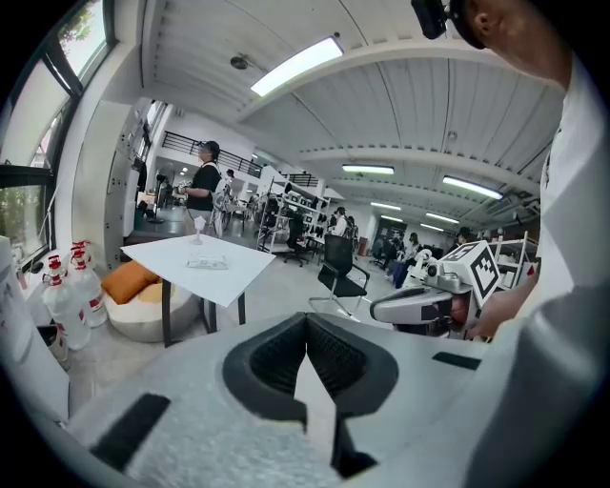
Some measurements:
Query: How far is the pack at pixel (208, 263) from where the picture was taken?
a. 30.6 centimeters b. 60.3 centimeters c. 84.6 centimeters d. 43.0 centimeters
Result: b
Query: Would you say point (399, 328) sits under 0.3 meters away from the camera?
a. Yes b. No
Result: a
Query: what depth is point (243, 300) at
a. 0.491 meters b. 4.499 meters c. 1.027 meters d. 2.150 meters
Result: c
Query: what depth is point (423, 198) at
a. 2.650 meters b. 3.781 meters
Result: b
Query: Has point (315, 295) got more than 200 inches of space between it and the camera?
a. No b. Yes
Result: a
